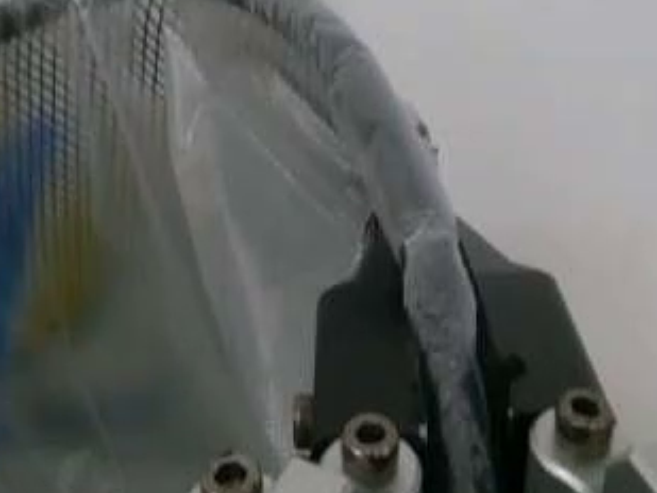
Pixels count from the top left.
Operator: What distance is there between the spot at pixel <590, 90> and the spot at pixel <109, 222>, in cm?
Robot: The distance is about 26.1 cm.
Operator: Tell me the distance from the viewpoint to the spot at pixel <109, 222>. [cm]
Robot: Somewhere near 18.5 cm.
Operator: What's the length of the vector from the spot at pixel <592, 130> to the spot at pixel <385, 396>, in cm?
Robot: Around 30.1 cm, point to point.
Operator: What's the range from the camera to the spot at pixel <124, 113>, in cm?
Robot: It's about 17.3 cm away.
